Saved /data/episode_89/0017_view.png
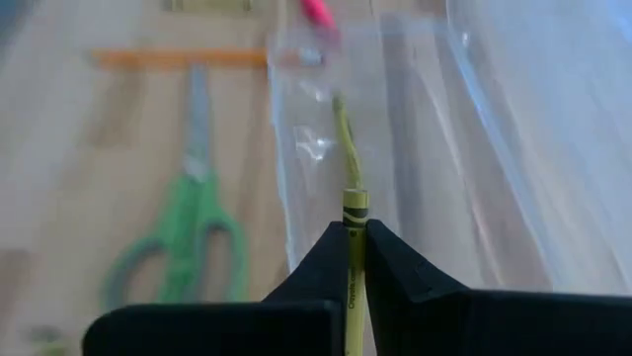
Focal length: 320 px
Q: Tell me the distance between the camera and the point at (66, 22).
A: 26.4 centimeters
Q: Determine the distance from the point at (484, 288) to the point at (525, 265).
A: 2.9 centimeters
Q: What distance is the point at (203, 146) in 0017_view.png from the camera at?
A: 21.4 centimeters
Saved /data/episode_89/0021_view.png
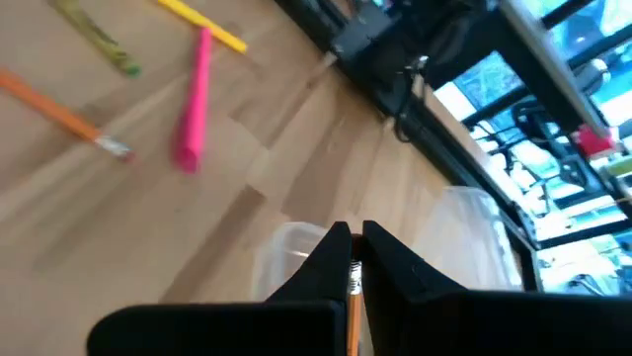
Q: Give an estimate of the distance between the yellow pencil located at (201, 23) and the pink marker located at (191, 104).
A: 8.7 centimeters
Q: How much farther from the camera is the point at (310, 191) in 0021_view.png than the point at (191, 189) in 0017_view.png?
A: 8.0 centimeters
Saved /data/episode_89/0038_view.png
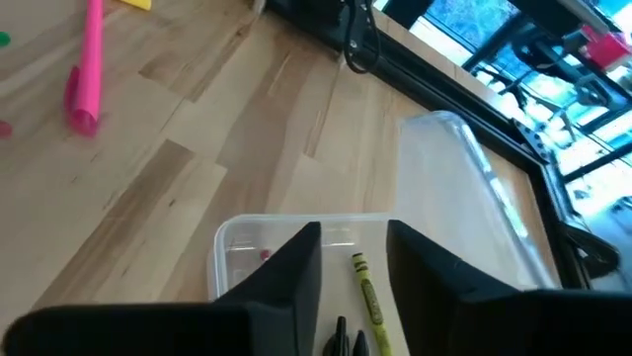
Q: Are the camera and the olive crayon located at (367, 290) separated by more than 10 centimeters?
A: yep
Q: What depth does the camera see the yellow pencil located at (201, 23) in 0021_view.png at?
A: 27.0 centimeters
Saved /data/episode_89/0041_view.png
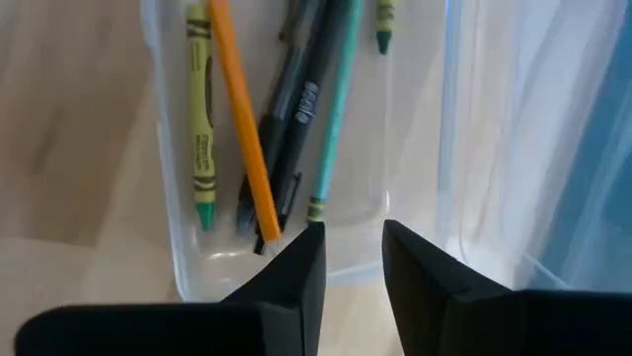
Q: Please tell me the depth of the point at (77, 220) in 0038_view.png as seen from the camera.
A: 16.2 centimeters
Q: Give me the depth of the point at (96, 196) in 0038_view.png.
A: 17.2 centimeters
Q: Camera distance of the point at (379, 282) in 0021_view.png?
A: 7.3 centimeters
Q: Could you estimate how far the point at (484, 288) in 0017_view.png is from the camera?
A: 17.7 centimeters
